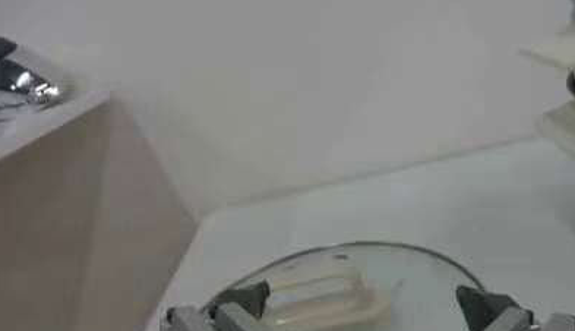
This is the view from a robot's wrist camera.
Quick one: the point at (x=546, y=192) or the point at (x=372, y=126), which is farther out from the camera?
The point at (x=372, y=126) is further.
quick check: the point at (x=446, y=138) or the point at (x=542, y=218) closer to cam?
The point at (x=542, y=218) sits closer.
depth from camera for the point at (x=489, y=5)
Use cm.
It's roughly 58.7 centimetres from the lens.
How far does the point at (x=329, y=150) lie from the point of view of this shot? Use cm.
I'd estimate 68.1 centimetres.
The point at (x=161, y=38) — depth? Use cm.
The point at (x=161, y=38) sits about 65.7 centimetres away.
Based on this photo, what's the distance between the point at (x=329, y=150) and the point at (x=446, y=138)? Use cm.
About 16.5 centimetres.
